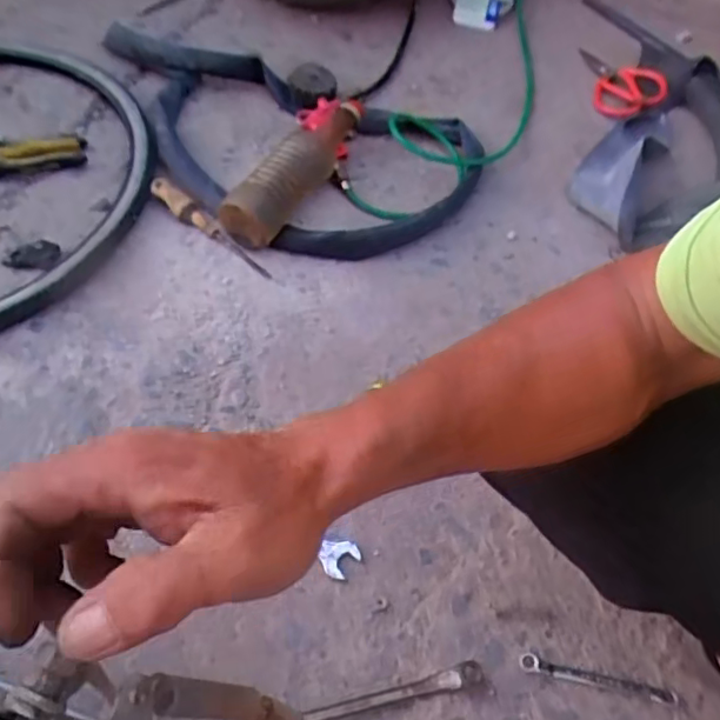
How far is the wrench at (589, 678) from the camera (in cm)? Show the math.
Edges: (518, 659), (678, 703)
True size across the line of sight: about 15.0 cm
Size in the image = sqrt((678 - 518)^2 + (703 - 659)^2) = 166 px
Focal length: about 660 px
Depth = focal length * true size / size in the image = 660 * 15.0 / 166 = 59.6 cm
